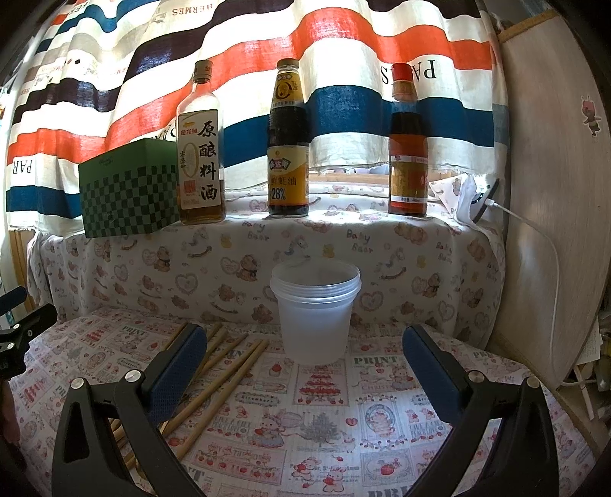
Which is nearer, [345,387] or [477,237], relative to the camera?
[345,387]

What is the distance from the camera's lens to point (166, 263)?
0.297 metres

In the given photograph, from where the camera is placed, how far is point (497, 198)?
26.9 centimetres

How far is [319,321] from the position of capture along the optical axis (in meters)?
0.221

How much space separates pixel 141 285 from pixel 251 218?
21.2cm

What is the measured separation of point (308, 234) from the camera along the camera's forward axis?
0.947 ft

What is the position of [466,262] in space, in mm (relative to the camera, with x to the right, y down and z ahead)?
(234, 6, 284)

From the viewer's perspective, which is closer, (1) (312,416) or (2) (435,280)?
(1) (312,416)

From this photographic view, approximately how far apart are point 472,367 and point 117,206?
0.526 metres

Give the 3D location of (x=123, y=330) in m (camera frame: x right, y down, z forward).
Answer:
(-0.288, 0.114, 0.274)

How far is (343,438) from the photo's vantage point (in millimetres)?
151

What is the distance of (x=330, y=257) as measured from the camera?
295mm

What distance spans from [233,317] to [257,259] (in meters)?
0.099

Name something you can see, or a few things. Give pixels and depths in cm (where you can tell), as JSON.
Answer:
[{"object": "dark bottle", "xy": [289, 145], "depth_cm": 28.8}, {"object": "rice-wine bottle", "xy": [201, 153], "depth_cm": 27.2}, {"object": "tub", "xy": [315, 313], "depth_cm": 21.7}, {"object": "curtain", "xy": [344, 50]}]

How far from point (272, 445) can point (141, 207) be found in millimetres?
314

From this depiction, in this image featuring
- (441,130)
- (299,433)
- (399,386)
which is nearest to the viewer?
(299,433)

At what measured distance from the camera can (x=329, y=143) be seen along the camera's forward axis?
258 millimetres

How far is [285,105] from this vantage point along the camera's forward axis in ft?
0.891
